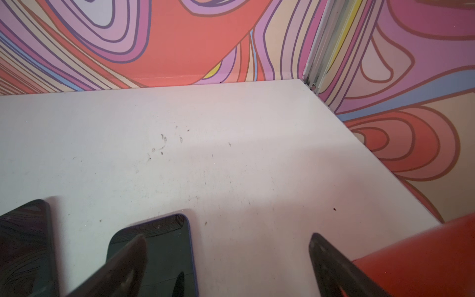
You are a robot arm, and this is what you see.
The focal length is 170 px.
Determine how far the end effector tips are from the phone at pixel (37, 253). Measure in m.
approximately 0.183 metres
